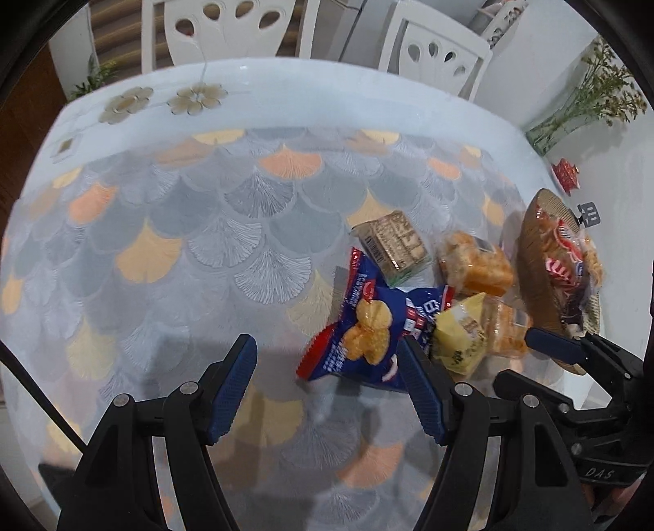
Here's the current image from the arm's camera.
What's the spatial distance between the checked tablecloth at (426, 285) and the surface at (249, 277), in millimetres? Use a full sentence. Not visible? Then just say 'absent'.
absent

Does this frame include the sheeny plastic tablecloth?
Yes

